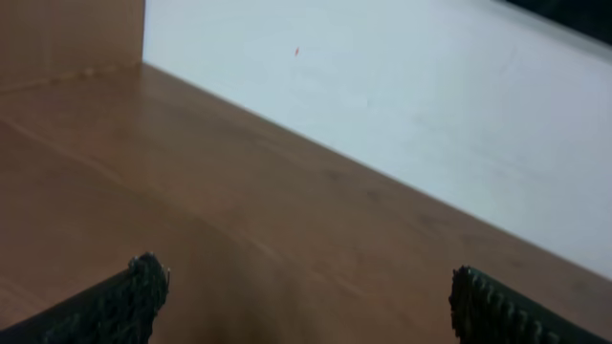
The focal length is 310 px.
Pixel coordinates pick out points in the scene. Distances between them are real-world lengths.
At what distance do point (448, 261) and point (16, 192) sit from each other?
611mm

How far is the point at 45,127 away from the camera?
0.443 meters

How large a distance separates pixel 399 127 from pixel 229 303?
454 mm

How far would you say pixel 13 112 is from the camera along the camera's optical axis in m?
0.443

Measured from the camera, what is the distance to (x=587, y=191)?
59.2 cm

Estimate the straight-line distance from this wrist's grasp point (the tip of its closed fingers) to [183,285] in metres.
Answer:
0.288

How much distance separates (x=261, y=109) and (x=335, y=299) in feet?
1.438

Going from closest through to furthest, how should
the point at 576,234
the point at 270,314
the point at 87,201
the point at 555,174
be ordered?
the point at 270,314 → the point at 87,201 → the point at 555,174 → the point at 576,234

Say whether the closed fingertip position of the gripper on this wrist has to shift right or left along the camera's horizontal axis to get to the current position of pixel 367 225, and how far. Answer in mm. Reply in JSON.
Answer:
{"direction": "right", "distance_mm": 99}

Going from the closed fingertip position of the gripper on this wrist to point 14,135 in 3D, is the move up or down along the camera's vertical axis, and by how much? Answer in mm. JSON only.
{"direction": "up", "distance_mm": 84}

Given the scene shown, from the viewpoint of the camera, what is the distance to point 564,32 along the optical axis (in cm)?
49.2

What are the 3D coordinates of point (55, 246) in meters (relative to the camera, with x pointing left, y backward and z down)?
(0.262, -0.317, 0.076)

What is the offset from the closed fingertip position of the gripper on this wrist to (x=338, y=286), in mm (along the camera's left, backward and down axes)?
(-38, -310, 115)

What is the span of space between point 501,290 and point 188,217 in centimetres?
39.1

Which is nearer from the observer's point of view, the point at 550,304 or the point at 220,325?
the point at 220,325

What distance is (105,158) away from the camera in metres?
0.437

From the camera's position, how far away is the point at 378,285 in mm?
431

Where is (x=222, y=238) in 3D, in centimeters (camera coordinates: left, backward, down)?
(11.2, -40.0, 8.5)

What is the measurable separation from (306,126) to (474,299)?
601 millimetres

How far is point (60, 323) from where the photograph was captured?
62 mm

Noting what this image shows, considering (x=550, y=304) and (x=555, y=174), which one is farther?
(x=555, y=174)

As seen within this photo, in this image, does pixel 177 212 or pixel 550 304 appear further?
pixel 550 304

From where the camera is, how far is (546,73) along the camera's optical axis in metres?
0.520

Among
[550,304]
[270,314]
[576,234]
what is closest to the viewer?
[270,314]

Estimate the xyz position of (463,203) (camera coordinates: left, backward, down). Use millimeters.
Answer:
(-328, -661, 65)

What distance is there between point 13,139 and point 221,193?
276 millimetres

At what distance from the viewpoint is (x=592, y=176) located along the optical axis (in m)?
0.578
